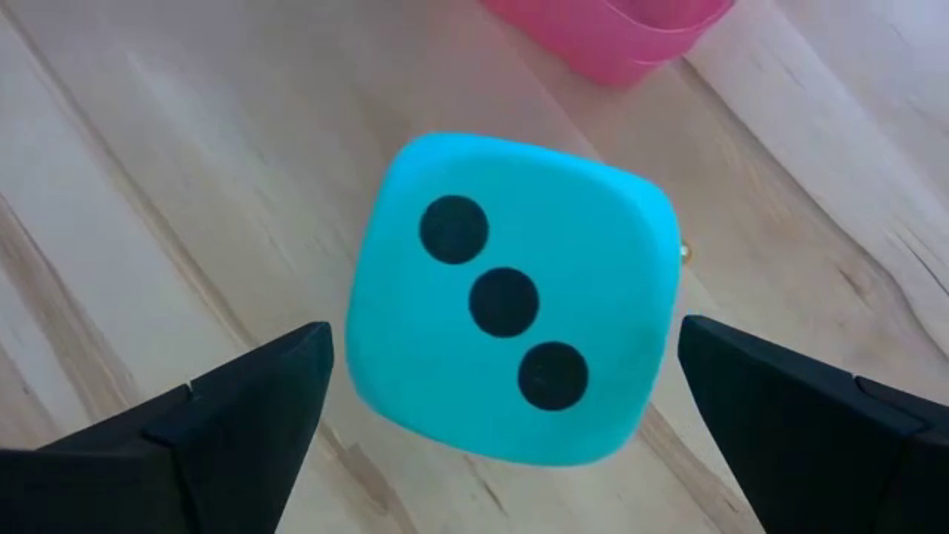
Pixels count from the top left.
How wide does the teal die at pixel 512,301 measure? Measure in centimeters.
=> 7.8
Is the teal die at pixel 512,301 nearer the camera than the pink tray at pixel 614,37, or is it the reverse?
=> teal die
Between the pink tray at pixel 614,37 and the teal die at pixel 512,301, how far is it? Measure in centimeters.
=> 8.5
